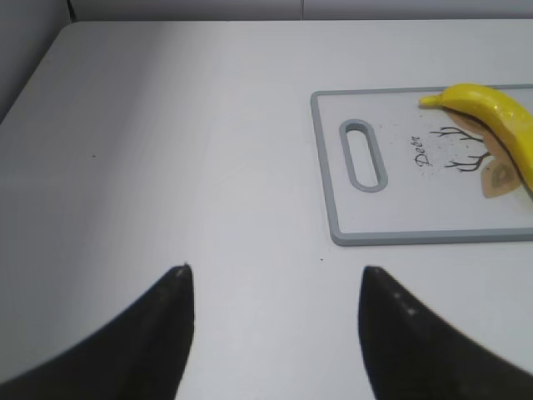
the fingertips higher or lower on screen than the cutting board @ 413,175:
lower
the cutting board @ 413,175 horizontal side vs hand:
right
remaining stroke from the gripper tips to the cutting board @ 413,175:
316mm
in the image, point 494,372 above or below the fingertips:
below
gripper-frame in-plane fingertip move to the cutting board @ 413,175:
right 151mm / down 69mm
